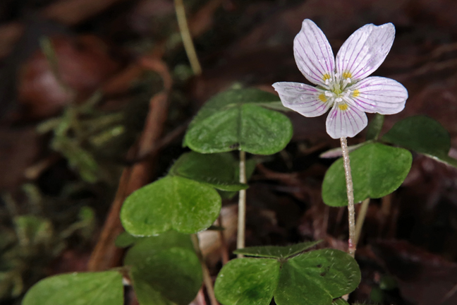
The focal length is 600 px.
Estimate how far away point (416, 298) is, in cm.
12.1
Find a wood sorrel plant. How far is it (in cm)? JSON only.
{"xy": [262, 267], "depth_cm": 10.1}
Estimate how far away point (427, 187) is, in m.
0.143
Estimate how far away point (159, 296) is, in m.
0.106
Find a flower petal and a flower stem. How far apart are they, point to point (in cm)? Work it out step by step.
Flower petal: pixel (313, 54), depth: about 10.3 cm
Flower stem: pixel (350, 195), depth: about 9.9 cm
Difference across the image: about 2.5 cm
Depth difference = 10.3 - 9.9 = 0.4 cm
Total distance = sqrt(difference across the image^2 + depth difference^2) = sqrt(2.5^2 + 0.4^2) = 2.5 cm
